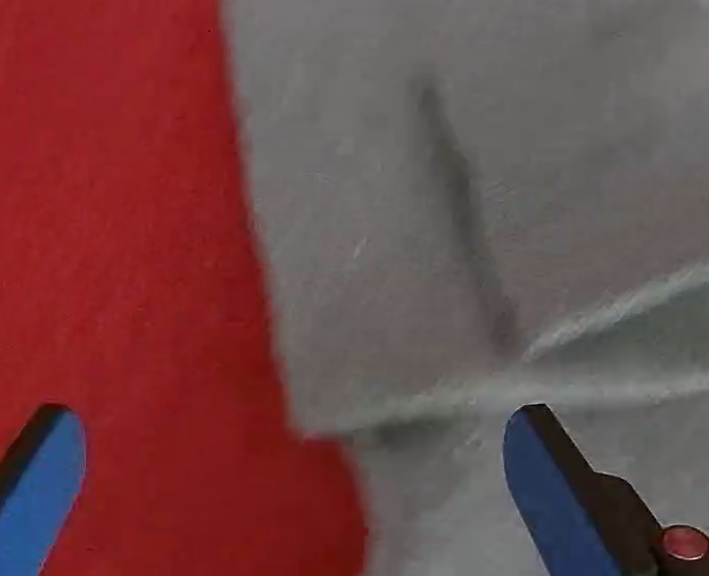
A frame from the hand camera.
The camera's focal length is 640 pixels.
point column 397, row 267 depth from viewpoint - 6.6 inches
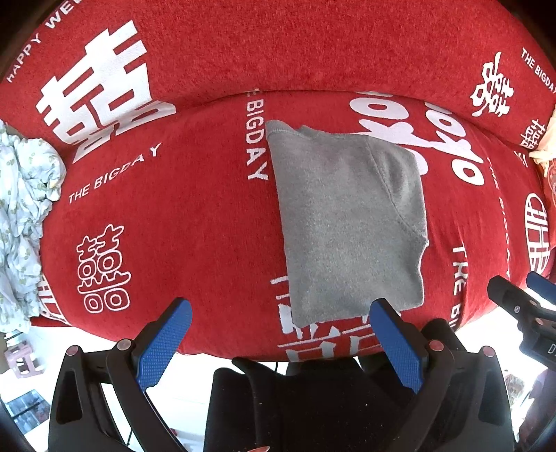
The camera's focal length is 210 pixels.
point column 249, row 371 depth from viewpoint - 12.0 inches
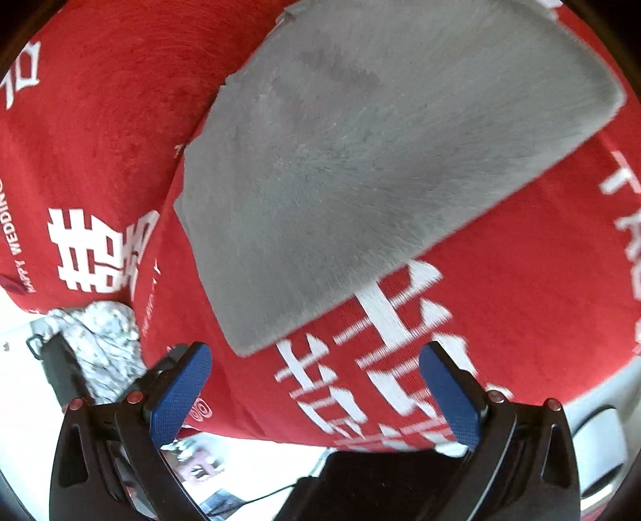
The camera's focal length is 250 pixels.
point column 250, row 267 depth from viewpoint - 7.4 inches
